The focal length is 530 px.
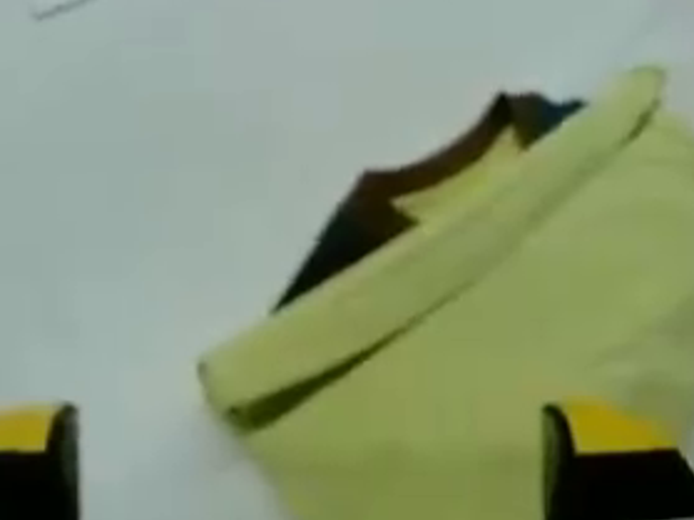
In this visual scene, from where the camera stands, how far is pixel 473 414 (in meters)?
0.22

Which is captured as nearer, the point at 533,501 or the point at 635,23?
the point at 533,501

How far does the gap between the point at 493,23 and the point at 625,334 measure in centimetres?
27.2

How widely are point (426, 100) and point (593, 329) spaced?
7.00 inches

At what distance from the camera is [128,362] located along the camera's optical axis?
226 millimetres

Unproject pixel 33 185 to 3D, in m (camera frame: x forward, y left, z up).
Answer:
(0.274, 0.186, 0.040)

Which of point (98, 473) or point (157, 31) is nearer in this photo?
point (98, 473)

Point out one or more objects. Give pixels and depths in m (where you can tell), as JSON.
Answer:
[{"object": "rolled yellow band", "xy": [434, 255]}, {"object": "yellow garment", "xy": [545, 327], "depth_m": 0.242}]

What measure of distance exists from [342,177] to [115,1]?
274 millimetres

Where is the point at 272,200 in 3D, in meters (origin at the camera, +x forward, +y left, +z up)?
(0.279, 0.040, 0.032)

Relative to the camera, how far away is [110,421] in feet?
0.69

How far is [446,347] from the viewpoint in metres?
0.23

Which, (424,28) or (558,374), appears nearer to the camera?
(558,374)

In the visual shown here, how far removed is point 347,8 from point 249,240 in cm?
22.5

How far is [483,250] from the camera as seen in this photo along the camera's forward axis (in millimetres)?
263

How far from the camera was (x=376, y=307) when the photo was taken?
0.772 ft

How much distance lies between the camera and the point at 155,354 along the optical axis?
0.23m

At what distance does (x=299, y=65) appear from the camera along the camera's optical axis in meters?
0.34
